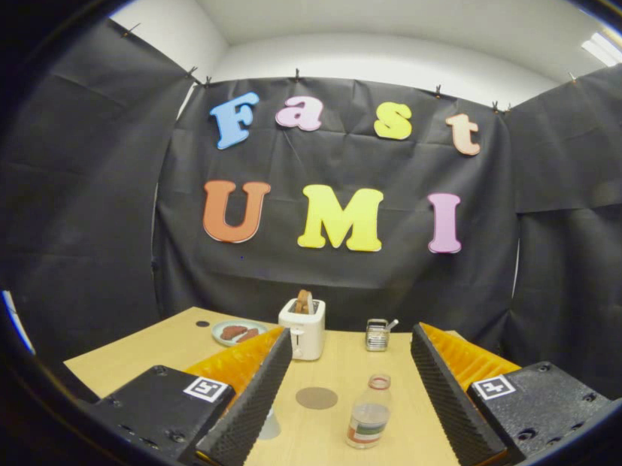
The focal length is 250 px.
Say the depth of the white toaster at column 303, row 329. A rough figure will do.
The white toaster at column 303, row 329 sits about 620 mm away.

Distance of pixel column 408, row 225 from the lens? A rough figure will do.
It's 988 mm away.

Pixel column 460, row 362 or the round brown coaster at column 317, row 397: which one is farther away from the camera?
It's the round brown coaster at column 317, row 397.

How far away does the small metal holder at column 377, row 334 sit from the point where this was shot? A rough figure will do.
696 mm from the camera.

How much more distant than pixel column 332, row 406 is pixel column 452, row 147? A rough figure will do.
Pixel column 452, row 147 is 605 mm farther back.

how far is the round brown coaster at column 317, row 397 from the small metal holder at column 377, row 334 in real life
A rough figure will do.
Around 333 mm, point to point.

